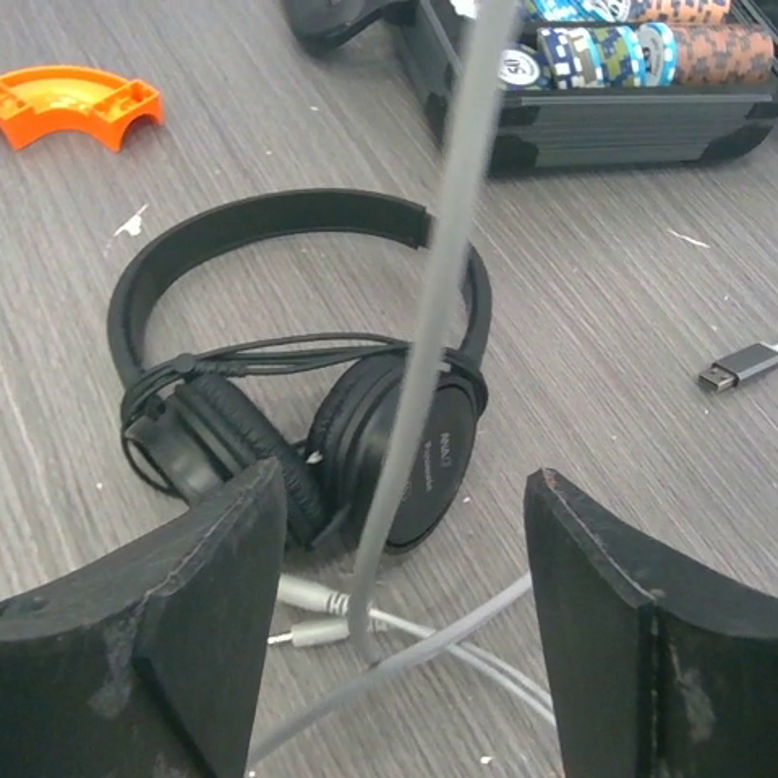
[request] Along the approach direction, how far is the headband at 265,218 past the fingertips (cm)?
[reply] 18.7 cm
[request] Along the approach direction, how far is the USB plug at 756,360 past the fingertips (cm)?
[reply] 15.0 cm
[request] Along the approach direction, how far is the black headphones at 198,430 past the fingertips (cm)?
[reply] 4.6 cm
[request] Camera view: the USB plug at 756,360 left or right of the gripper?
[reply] right
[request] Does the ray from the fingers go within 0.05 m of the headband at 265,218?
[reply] no
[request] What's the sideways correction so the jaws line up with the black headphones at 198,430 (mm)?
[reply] 62 mm left
